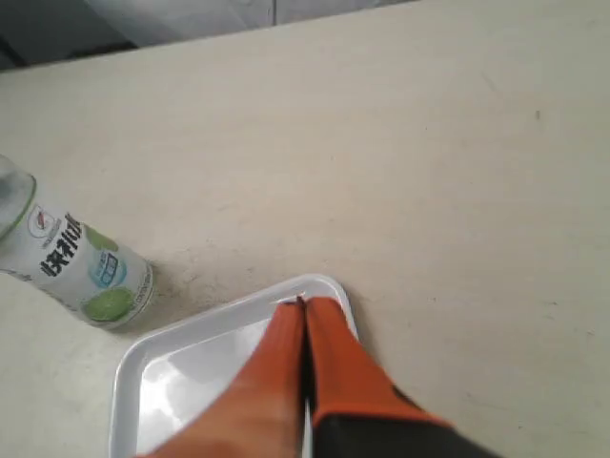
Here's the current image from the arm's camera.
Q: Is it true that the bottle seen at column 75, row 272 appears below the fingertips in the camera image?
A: No.
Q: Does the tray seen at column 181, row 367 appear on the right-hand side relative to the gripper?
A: No.
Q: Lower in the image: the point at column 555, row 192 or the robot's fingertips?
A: The robot's fingertips are lower in the image.
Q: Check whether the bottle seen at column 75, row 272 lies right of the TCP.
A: No.
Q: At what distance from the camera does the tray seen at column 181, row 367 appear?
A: Approximately 0.358 meters.
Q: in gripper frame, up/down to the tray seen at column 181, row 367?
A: Shift 0.164 meters down to line up.
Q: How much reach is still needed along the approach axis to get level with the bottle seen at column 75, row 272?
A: 0.205 meters.
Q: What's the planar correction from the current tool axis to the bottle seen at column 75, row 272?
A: Move the gripper 0.164 meters left and 0.088 meters down.
